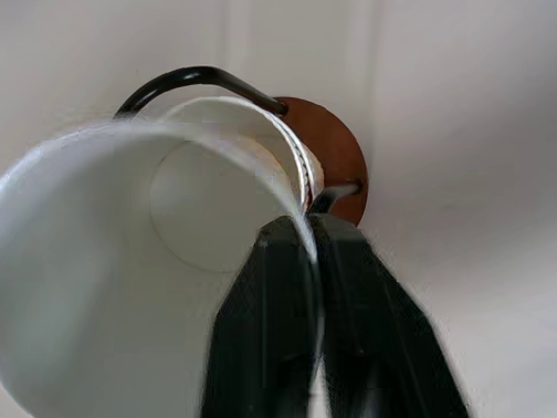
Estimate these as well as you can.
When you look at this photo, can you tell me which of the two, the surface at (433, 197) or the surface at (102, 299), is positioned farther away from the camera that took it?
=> surface at (433, 197)
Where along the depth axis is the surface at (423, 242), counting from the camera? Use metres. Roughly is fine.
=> 0.27
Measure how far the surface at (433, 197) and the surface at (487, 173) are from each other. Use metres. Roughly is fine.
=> 0.03
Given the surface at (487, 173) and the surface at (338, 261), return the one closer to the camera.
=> surface at (338, 261)
